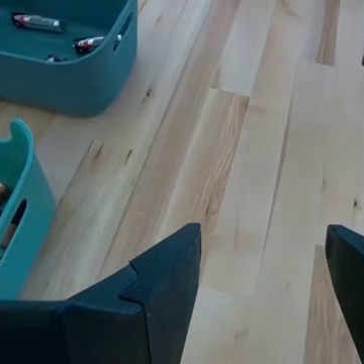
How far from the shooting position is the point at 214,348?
0.768ft

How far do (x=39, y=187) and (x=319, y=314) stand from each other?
227 millimetres

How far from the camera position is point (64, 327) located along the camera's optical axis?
0.127 ft

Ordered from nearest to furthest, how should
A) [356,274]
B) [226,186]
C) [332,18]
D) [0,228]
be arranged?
[356,274]
[0,228]
[226,186]
[332,18]

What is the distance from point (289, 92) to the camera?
350 mm

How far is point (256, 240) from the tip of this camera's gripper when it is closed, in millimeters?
171

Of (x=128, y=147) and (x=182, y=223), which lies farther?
(x=128, y=147)

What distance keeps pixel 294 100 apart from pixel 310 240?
0.522ft

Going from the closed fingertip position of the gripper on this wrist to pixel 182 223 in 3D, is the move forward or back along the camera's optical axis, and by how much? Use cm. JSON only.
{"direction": "forward", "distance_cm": 17.5}

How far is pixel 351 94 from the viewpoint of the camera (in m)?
0.349

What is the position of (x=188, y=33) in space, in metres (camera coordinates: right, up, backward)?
(0.009, 0.176, -0.394)

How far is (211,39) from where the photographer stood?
1.280ft

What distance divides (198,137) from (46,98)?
140mm

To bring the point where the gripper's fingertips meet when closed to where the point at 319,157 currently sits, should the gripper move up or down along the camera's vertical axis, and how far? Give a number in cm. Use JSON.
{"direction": "up", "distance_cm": 4.5}

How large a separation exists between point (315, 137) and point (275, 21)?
18.5 centimetres

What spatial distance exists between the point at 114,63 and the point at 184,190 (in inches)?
5.10

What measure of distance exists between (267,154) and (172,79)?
133 millimetres

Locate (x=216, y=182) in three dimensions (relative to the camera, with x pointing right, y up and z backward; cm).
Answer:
(3.3, -0.1, -29.8)

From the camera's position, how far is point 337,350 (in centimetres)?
22.8

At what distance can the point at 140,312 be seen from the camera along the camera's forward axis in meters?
0.059

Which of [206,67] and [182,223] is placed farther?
[206,67]

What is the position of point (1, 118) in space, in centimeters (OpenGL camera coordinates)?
(-16.5, 5.9, -33.5)

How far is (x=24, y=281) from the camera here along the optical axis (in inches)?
10.04

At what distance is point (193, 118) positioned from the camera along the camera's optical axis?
333 mm

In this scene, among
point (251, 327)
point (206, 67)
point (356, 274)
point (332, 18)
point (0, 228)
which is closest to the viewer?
point (356, 274)

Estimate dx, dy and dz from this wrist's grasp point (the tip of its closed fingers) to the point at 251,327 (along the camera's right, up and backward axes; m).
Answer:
(0.024, -0.089, -0.133)
